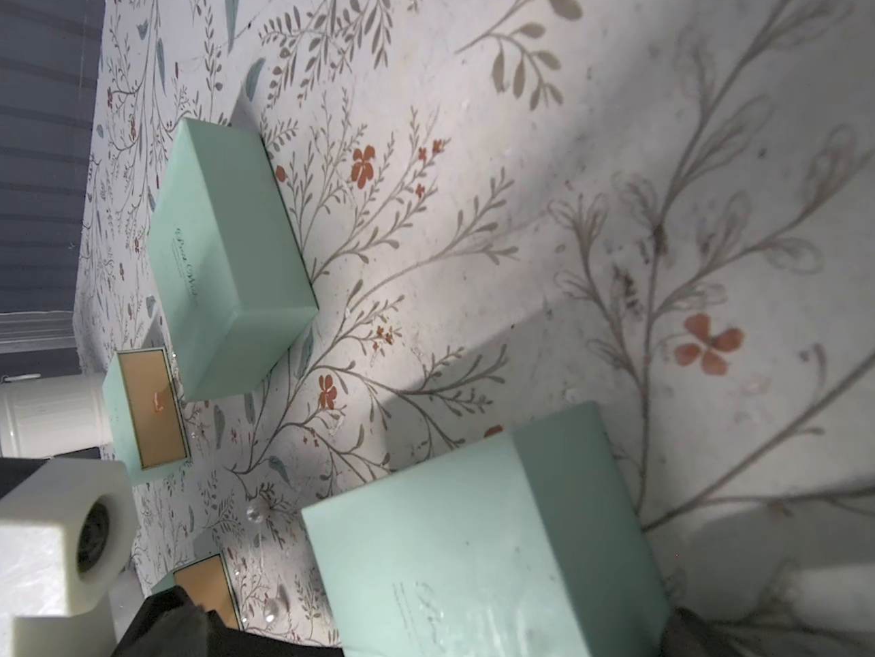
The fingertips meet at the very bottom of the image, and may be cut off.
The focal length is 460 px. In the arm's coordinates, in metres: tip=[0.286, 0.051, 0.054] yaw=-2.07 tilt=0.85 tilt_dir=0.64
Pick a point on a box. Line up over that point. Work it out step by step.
Box: pixel (499, 602)
Going straight down, the gripper lands at: (469, 615)
Offset right in the picture ≈ 0.008 m
Offset up in the picture ≈ 0.007 m
Picture right, in the arm's axes = (cos(yaw), sin(yaw)) = (cos(-2.07), sin(-2.07)) = (-0.479, -0.878)
Picture up, in the arm's axes = (-sin(yaw), cos(yaw)) = (0.878, -0.479)
Move = offset right · picture right + offset up · picture up = 0.008 · (-0.479, -0.878) + 0.007 · (0.878, -0.479) = (0.002, -0.010) m
New position = tip + move = (0.286, 0.051) + (0.002, -0.010) = (0.288, 0.041) m
Distance to move = √(0.002² + (-0.010)²) = 0.010 m
Lined up before moving (within 0.02 m)? 0.010 < 0.02, so yes
